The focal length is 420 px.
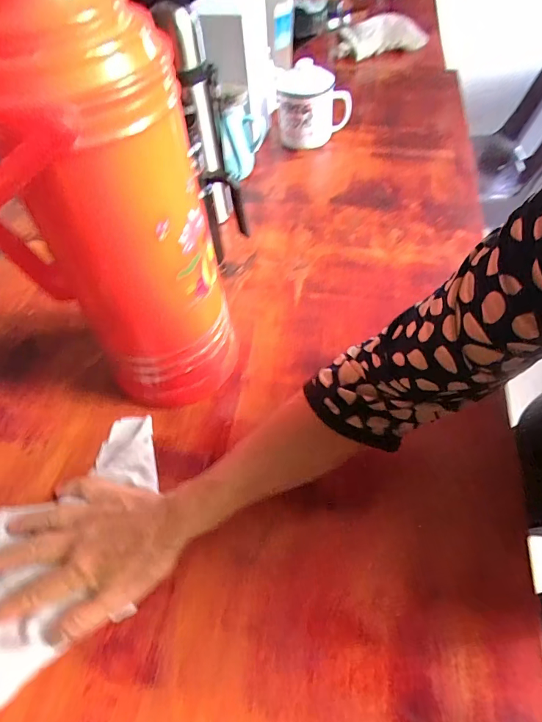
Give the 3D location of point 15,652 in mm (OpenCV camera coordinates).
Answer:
(-183, 209, 304)

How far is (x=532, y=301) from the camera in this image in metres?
0.211

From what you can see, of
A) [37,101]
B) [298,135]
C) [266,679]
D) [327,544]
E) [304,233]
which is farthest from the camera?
[298,135]

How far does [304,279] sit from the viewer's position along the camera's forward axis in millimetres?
547

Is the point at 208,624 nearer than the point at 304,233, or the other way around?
the point at 208,624

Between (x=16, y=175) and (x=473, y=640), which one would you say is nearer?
(x=16, y=175)

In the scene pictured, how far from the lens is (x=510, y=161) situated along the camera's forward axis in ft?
3.696

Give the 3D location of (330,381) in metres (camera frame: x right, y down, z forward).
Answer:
(0.045, 0.015, 0.317)

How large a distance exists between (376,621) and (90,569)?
0.706 feet

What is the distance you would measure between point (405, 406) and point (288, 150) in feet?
1.942

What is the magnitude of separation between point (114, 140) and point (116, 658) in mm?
351

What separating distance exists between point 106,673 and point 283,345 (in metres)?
0.328

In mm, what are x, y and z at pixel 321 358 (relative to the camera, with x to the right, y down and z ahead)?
(56, -3, 468)

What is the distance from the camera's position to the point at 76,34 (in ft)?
0.707

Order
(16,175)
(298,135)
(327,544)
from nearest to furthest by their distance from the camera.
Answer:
(16,175)
(327,544)
(298,135)

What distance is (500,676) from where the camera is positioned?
0.955 feet

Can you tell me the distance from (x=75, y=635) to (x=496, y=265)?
14.42 inches

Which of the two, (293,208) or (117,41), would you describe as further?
(293,208)

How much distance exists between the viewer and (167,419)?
429 mm

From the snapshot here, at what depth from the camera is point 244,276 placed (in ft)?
1.826

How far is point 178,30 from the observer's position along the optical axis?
1.493 feet

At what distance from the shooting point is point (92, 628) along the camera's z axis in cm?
30.1

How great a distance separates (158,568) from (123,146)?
0.286 metres
